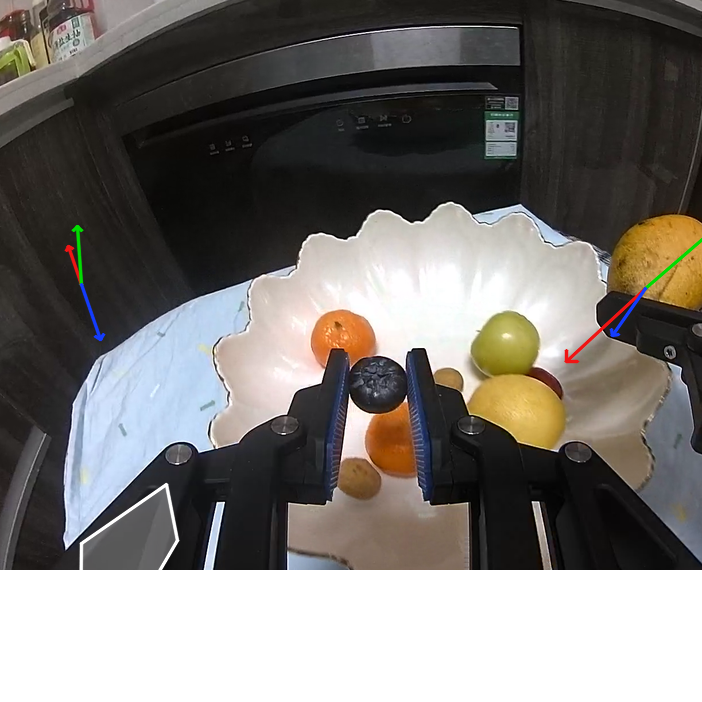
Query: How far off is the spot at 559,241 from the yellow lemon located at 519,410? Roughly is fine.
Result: Approx. 24 centimetres
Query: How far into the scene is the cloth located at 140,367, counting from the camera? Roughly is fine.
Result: Approx. 30 centimetres
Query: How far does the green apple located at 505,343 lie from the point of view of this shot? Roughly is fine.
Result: Approx. 20 centimetres
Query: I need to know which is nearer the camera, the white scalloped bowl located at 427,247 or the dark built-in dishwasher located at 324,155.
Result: The white scalloped bowl
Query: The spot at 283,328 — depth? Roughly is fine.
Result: Approx. 26 centimetres
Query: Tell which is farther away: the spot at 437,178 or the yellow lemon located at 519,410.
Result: The spot at 437,178
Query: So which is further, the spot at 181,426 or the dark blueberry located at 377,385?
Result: The spot at 181,426
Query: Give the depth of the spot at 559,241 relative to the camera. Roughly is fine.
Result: Approx. 32 centimetres
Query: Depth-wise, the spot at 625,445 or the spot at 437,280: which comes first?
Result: The spot at 625,445
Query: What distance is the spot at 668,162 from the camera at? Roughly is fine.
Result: Approx. 34 centimetres
